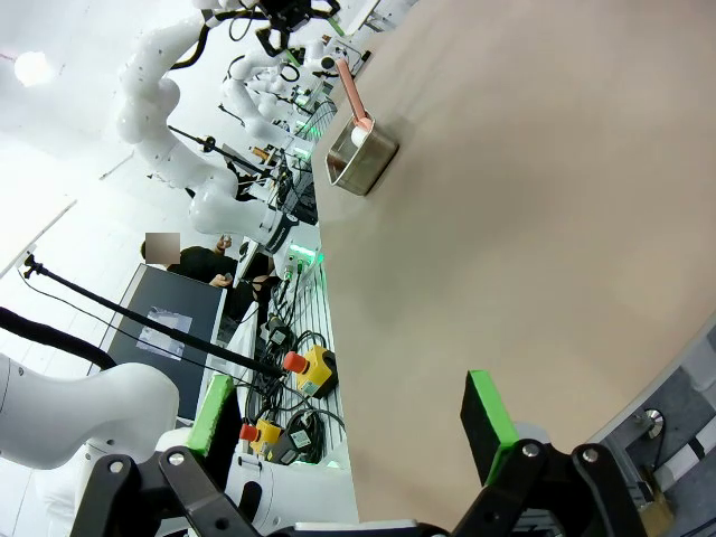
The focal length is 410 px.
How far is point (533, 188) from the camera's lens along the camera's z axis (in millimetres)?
318

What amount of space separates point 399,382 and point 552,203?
8.18 inches

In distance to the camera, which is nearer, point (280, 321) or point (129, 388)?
point (129, 388)

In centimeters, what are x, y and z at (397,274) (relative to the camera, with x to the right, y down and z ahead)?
(4.4, -0.2, 45.8)

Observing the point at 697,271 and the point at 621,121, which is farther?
the point at 621,121

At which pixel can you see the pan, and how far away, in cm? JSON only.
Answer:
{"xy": [360, 157], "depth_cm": 59.9}

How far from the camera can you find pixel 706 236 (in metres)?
0.168

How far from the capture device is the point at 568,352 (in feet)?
0.750

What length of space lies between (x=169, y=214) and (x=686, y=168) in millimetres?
4375

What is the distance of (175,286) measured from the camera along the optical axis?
1.401 metres

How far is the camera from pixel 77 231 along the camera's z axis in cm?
315.4

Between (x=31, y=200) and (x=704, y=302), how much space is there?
168.91 inches

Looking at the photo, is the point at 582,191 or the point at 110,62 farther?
the point at 110,62

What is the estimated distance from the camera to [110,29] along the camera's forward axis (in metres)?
3.000

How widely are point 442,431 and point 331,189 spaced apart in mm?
636

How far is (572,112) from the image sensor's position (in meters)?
0.306

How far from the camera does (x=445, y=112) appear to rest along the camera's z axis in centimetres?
52.5

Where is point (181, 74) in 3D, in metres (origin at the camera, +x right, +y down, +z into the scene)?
(-1.773, -2.025, 3.463)
